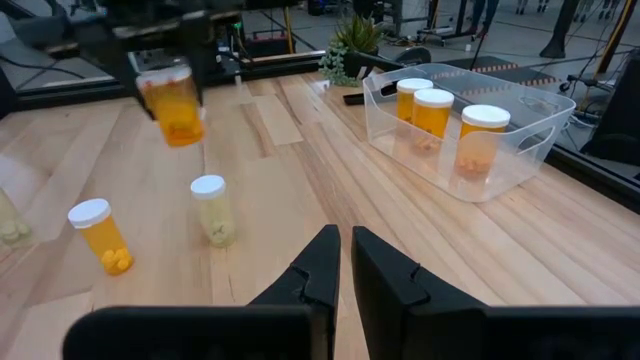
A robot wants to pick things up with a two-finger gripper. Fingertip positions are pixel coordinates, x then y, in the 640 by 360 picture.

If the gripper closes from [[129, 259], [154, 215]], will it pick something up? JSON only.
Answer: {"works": false, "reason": "misses"}

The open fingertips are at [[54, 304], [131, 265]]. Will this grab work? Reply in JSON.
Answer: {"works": false, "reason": "misses"}

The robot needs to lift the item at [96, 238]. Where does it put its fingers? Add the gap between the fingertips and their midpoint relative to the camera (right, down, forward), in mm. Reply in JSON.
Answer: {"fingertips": [[70, 254], [134, 224]], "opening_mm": 48, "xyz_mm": [-172, 46, 259]}

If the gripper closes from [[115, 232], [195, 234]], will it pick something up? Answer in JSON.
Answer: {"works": false, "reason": "misses"}

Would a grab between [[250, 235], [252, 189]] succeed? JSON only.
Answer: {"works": false, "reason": "misses"}

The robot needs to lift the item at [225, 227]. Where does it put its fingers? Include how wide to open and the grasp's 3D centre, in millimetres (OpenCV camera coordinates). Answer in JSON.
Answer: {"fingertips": [[176, 213], [253, 212]], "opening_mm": 69, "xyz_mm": [-90, 27, 283]}

